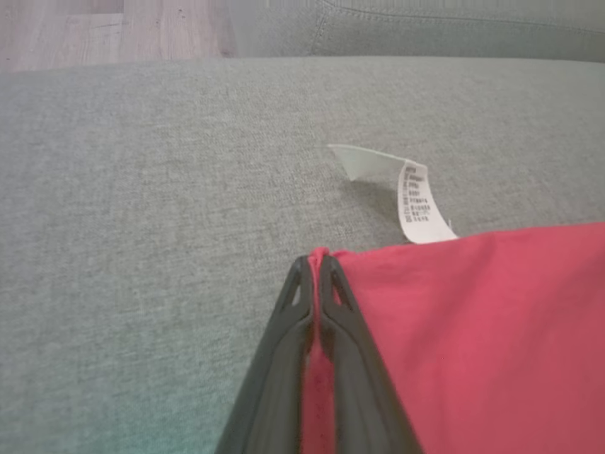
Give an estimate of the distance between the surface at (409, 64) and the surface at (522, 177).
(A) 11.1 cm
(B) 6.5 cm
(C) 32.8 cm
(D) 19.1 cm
A
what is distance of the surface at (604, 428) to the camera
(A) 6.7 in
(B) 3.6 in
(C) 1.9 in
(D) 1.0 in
B
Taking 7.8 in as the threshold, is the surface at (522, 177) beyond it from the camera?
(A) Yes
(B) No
B
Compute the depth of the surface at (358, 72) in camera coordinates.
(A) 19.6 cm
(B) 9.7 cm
A
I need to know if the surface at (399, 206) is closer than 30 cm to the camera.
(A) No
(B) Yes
B
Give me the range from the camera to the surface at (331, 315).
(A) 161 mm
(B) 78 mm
B
